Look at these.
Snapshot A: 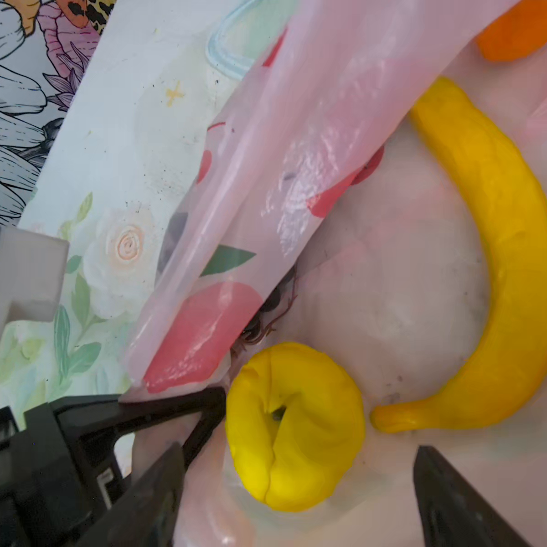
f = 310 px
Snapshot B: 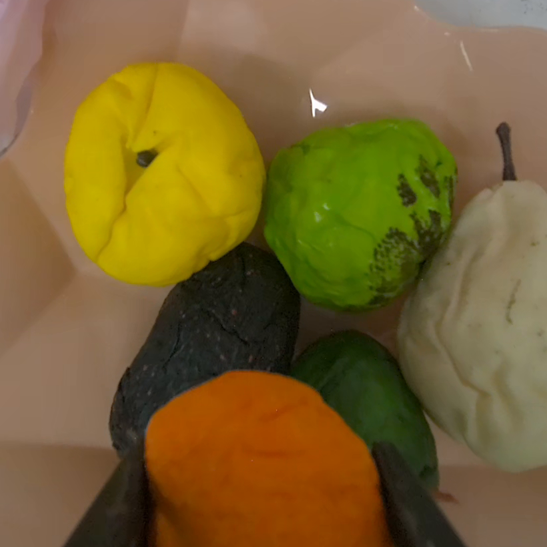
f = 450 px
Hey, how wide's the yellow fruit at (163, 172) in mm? 60 mm
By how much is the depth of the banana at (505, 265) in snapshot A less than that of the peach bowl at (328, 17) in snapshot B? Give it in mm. 50 mm
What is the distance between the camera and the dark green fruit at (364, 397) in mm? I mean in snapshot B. 151 mm
